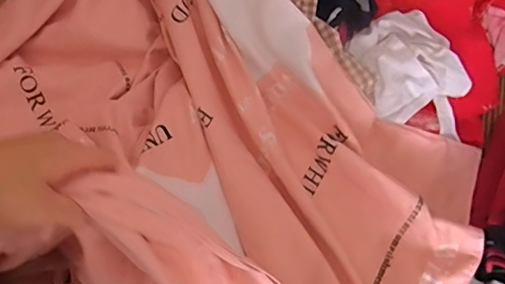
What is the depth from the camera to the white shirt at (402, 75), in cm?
80.0
